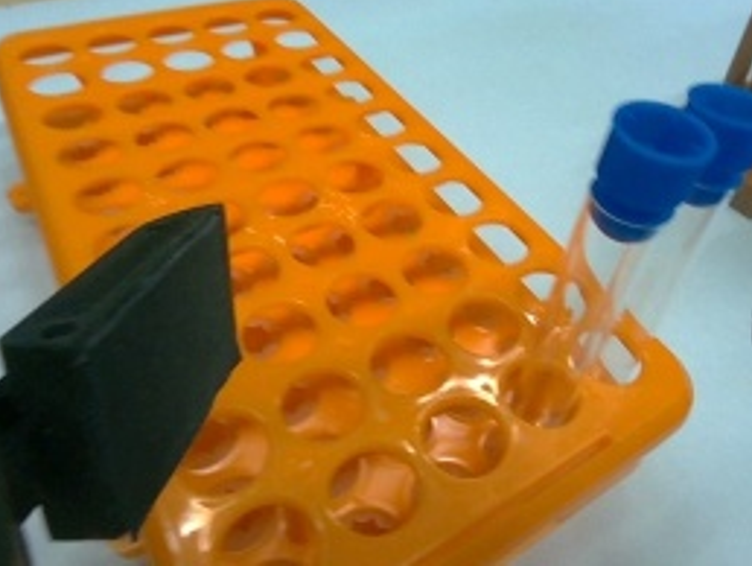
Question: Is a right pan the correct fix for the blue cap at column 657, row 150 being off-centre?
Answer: yes

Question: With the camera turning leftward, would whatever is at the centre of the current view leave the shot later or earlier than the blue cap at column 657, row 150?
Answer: later

